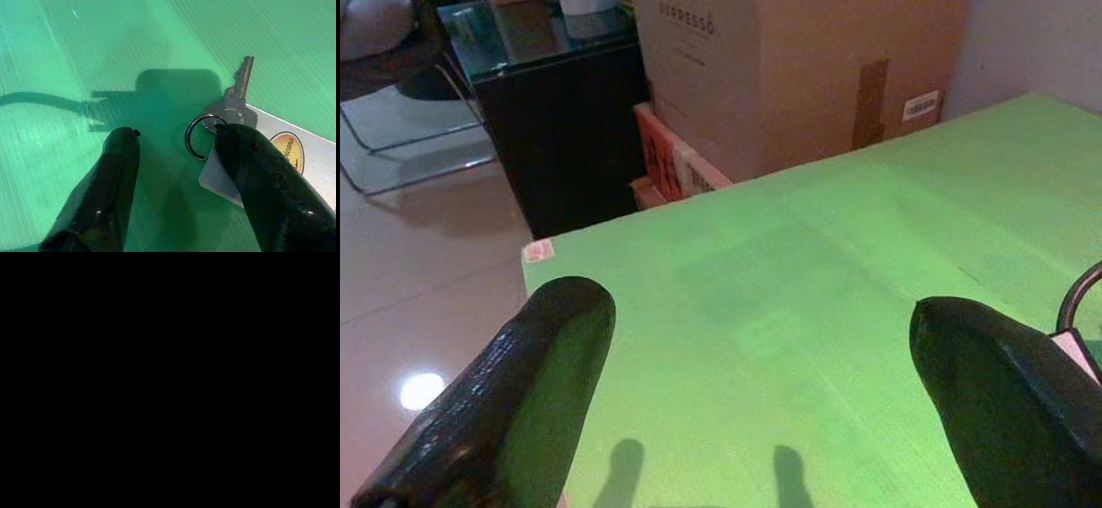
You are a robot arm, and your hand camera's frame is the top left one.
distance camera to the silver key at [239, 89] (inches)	4.6
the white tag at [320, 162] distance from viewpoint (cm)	10.4
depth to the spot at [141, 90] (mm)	123
